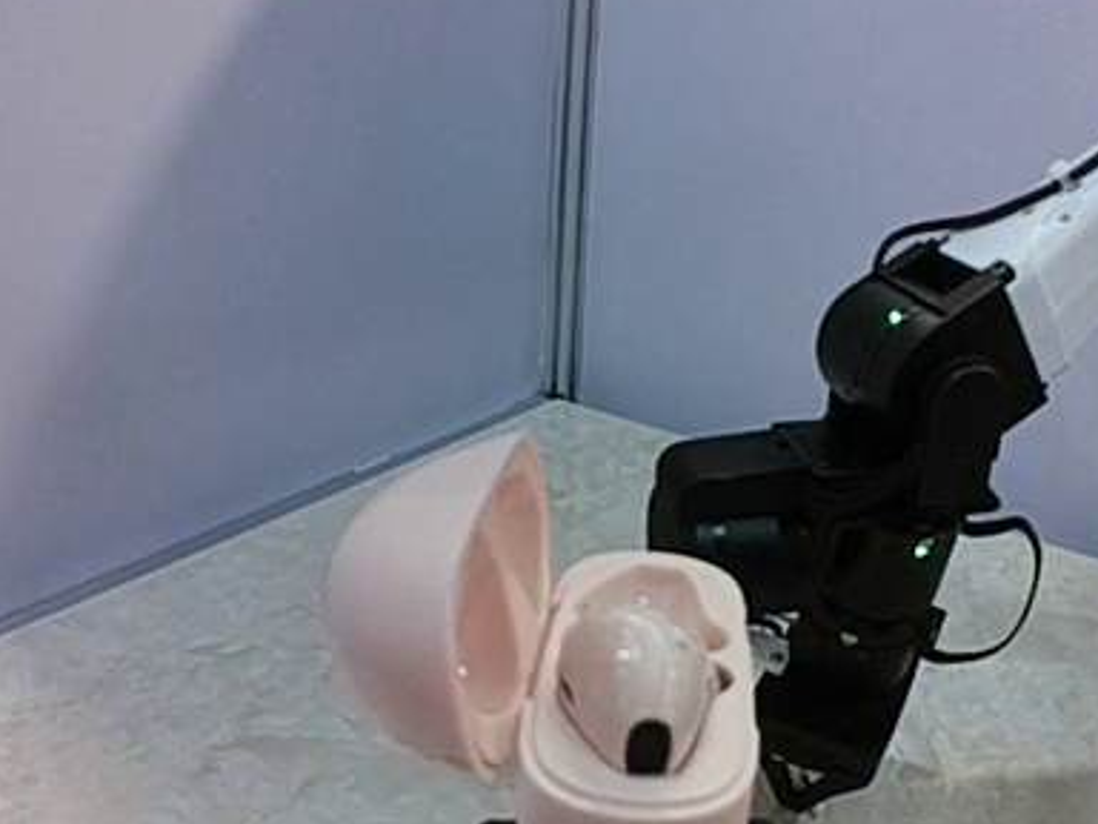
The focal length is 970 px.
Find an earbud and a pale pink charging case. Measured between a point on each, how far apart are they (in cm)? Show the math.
Earbud: at (639, 682), depth ~ 7.6 cm
Pale pink charging case: at (447, 616), depth ~ 7.3 cm
Offset across the image ~ 1.6 cm
Depth offset = 7.6 - 7.3 = 0.3 cm
Straight-line distance = sqrt(offset across the image**2 + depth offset**2) = sqrt(1.6**2 + 0.3**2) = 1.6 cm
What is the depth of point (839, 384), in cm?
36.6
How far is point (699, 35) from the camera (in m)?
0.915
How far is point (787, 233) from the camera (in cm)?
91.3
